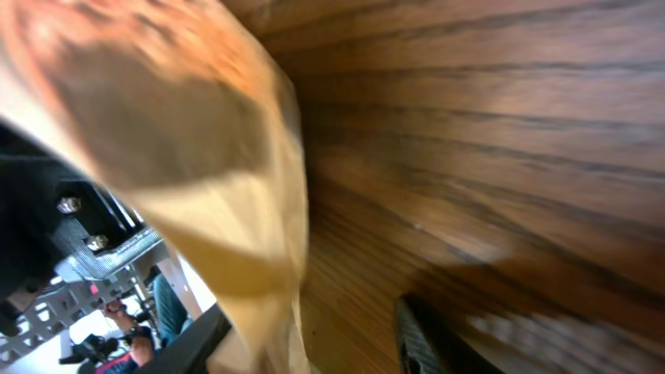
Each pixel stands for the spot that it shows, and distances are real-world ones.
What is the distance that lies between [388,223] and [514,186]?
36 mm

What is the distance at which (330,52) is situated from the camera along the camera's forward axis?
0.08 m

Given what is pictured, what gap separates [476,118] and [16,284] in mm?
175

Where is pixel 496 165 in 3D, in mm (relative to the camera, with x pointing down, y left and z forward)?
(-4, -31, 62)

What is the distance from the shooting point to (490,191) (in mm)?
64

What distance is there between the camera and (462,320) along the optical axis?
0.270ft

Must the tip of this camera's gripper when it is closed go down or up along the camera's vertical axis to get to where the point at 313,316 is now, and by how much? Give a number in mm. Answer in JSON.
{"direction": "down", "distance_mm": 23}

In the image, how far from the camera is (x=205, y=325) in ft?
0.23

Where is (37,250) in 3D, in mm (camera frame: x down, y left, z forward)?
(28, 123, 141)

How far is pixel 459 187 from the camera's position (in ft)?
0.23

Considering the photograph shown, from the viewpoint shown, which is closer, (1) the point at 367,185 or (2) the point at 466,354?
(2) the point at 466,354

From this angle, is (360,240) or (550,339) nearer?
(550,339)

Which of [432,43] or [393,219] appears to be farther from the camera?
[393,219]

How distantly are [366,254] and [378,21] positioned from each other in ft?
0.21

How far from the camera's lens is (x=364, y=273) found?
0.11 meters

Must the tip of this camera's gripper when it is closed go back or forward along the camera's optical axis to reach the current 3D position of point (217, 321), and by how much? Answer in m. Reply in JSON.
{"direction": "back", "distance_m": 0.024}

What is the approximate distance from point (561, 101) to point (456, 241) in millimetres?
36

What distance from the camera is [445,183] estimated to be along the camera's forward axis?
72 mm

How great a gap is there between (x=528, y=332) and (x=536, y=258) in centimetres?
1.9

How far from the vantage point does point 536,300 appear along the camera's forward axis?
0.215 feet

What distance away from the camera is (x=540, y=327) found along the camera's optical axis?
0.07 meters

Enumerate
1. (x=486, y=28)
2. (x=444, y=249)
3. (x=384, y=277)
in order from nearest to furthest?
(x=486, y=28)
(x=444, y=249)
(x=384, y=277)

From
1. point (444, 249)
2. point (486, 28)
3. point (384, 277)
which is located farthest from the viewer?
point (384, 277)

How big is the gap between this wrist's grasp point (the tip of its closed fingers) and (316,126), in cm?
5.2

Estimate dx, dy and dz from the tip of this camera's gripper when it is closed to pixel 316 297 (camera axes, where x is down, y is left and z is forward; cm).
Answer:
(1.1, 0.5, 4.4)

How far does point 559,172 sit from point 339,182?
2.24 inches

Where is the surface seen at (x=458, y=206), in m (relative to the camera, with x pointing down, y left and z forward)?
(0.004, -0.027, 0.071)
